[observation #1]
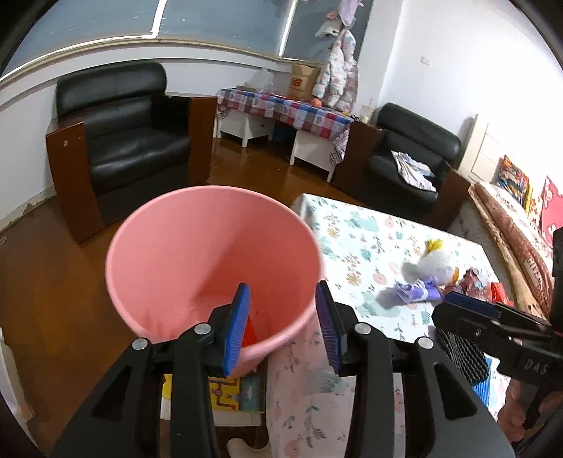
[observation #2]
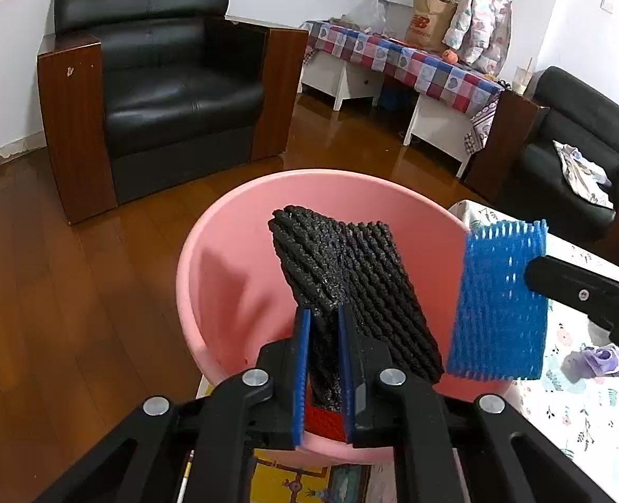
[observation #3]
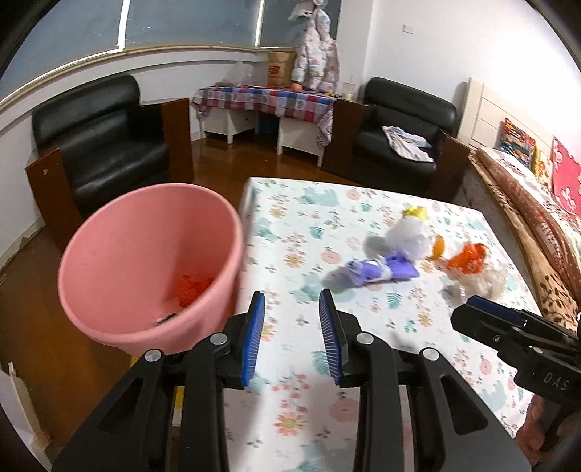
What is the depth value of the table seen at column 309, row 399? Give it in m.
0.14 m
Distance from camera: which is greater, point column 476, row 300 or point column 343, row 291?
point column 343, row 291
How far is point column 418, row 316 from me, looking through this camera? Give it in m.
0.21 m
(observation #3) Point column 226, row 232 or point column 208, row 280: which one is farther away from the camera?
point column 208, row 280
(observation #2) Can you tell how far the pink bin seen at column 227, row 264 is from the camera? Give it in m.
0.23 m
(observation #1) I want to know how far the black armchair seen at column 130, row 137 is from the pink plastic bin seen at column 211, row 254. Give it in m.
1.00 m
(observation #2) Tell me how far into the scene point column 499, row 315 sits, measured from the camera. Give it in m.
0.15 m
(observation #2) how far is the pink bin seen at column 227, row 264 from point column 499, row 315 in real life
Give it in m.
0.18 m
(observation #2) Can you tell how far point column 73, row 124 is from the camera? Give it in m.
0.63 m
